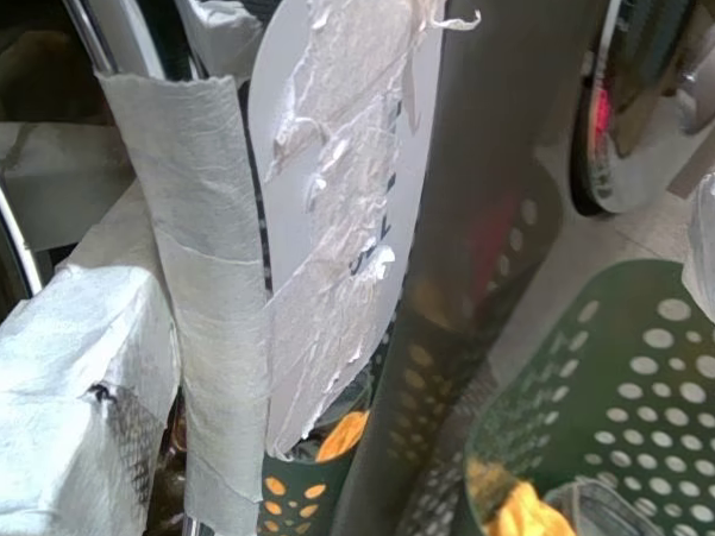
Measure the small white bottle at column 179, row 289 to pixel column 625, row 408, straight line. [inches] not in this picture
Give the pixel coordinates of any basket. column 638, row 382
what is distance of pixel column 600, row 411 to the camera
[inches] 21.8
